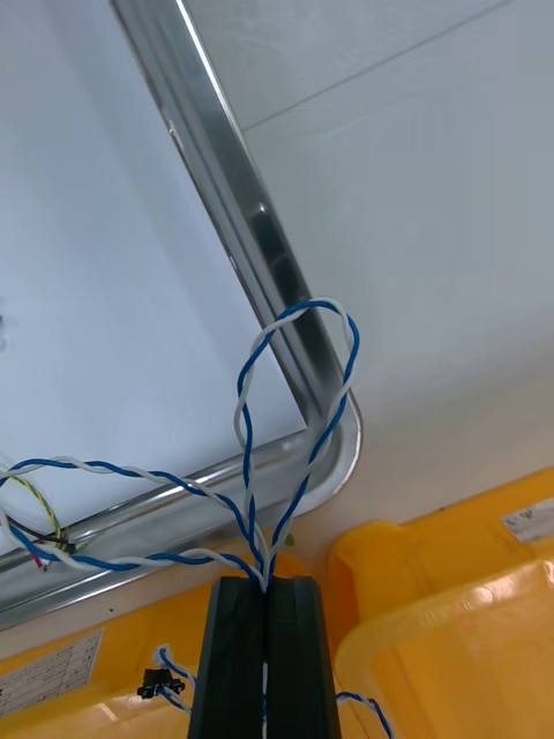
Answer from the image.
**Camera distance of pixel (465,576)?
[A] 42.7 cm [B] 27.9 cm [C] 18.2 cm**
C

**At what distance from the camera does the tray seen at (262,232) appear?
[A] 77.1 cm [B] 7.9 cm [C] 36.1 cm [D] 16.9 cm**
D

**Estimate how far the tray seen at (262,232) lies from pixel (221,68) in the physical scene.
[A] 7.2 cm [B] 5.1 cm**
A

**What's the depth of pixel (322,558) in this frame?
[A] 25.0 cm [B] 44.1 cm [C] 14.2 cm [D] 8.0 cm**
A

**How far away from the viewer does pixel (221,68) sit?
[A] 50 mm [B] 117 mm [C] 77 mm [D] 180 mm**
D

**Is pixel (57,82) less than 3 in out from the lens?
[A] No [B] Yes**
A

